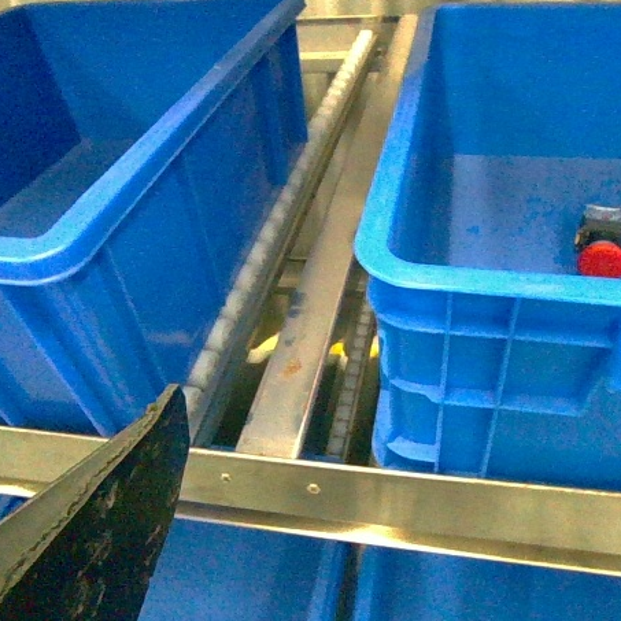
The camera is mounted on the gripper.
How far must I push the gripper forward so the fingertips line up with the red button? Round it. 13 inches
From the wrist camera, does the red button show up left or right of the gripper? Right
